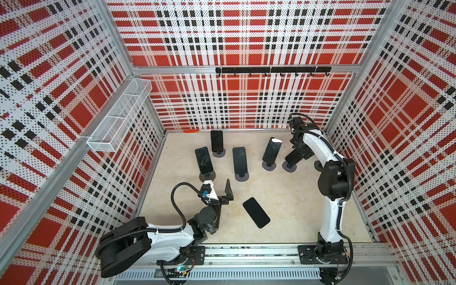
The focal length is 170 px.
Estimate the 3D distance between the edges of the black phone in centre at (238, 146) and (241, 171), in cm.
13.7
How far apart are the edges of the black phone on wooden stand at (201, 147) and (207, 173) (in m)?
0.142
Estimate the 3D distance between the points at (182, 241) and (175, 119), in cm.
85.1
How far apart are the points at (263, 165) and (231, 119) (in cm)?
41.7
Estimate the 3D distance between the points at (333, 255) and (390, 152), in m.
0.506
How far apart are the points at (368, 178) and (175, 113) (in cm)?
118.9
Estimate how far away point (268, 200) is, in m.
0.914
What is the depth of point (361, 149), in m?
0.944
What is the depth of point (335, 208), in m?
0.595
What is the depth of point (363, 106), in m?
0.926
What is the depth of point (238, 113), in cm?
118.2
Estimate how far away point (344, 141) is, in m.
1.096
